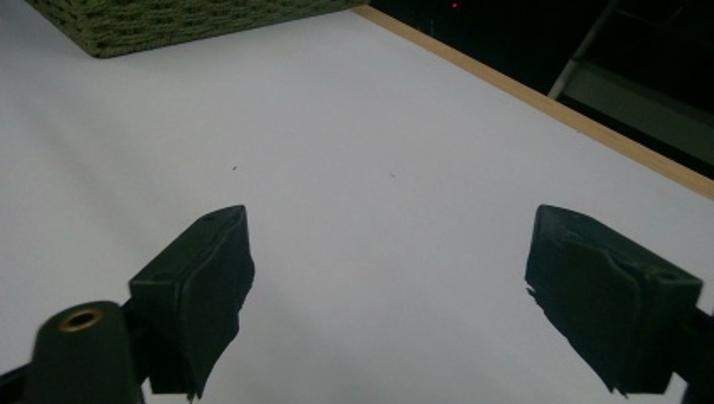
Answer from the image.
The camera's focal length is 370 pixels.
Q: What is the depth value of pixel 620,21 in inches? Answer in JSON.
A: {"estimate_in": 51.2}
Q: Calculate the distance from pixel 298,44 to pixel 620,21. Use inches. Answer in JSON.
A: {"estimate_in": 56.4}
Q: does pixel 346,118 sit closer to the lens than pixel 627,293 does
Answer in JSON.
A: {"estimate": false}
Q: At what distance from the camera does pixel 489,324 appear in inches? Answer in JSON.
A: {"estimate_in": 8.0}
